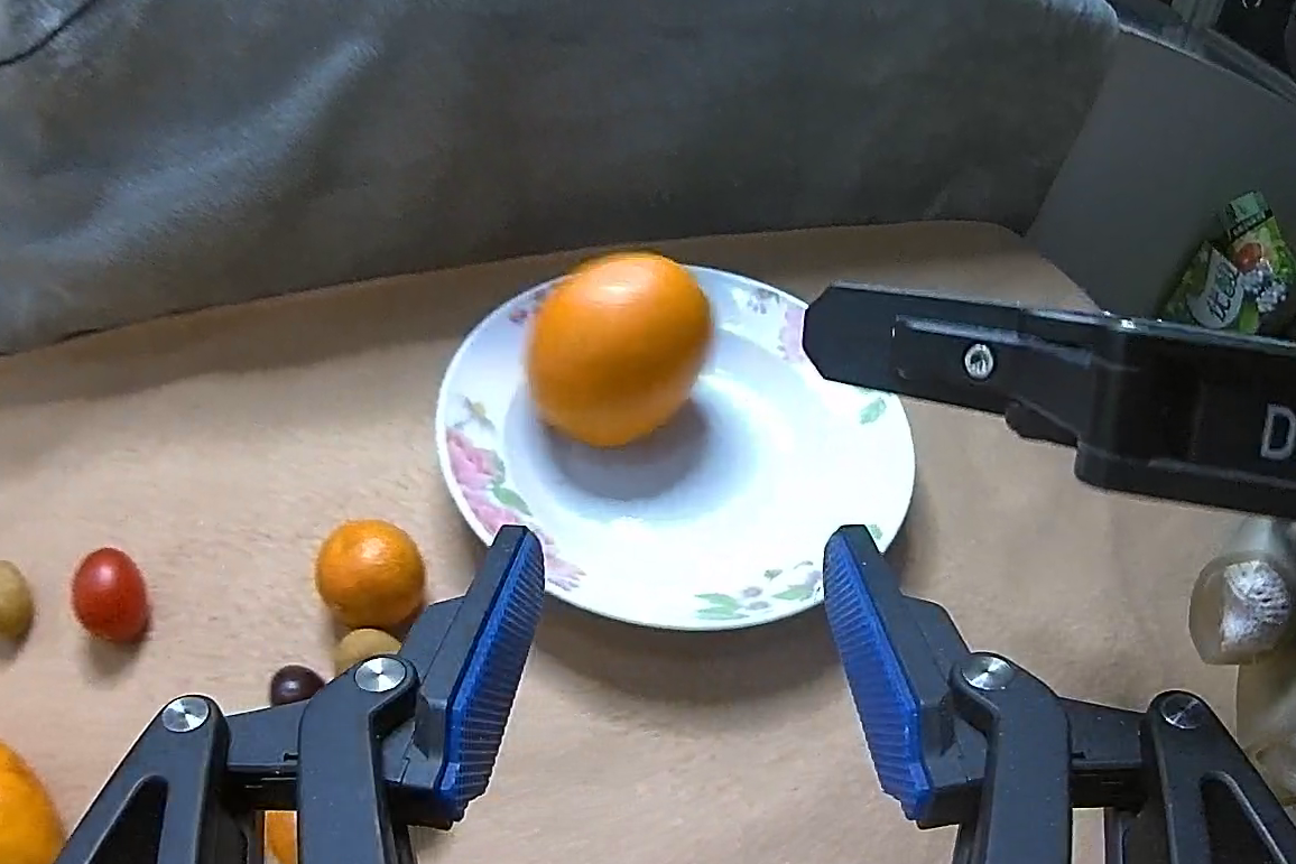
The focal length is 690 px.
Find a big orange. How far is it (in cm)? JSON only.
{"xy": [619, 340], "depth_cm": 23.0}
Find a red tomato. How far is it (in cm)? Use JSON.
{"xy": [109, 582], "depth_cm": 16.4}
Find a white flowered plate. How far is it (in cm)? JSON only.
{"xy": [700, 527], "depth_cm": 24.8}
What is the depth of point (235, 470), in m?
0.231
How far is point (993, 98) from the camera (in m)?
0.366
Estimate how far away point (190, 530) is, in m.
0.208
